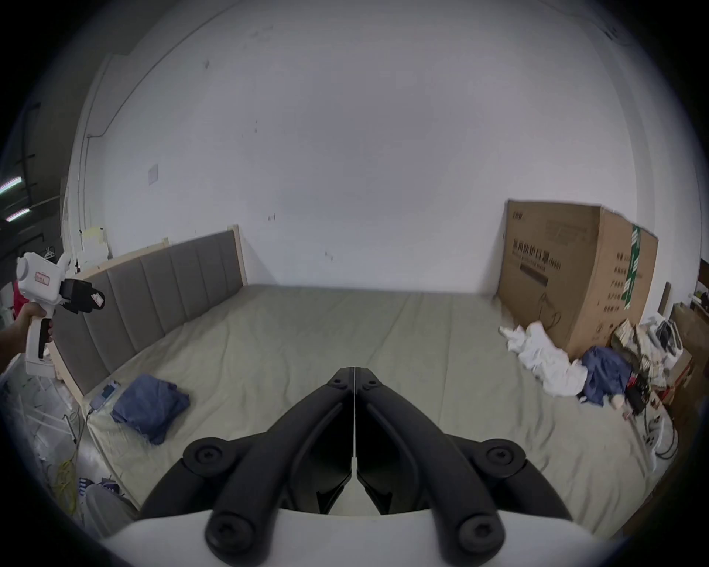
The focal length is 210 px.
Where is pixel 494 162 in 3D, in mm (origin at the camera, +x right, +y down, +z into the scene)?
(685, -594, 765)

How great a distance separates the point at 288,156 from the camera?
3.154 feet

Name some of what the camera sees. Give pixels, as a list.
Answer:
- crumpled white garment (544, 352)
- large cardboard box (576, 268)

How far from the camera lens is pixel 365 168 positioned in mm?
921

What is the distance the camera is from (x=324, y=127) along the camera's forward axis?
0.87 metres

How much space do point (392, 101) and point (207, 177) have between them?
123.2 centimetres

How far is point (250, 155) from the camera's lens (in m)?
0.99

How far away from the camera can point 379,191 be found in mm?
949

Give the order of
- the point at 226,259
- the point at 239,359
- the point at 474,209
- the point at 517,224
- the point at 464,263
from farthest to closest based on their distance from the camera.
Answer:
the point at 226,259, the point at 464,263, the point at 474,209, the point at 517,224, the point at 239,359

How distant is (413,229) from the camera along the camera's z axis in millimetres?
980

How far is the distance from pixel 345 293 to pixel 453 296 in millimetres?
545

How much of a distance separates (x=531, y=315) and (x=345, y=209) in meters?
0.97

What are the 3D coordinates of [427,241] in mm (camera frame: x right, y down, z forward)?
(364, -212, 986)

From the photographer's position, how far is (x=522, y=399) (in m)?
0.36

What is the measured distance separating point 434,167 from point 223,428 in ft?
3.99

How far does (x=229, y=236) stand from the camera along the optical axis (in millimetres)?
1087

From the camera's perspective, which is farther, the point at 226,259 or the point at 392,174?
the point at 226,259

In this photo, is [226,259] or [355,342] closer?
[355,342]
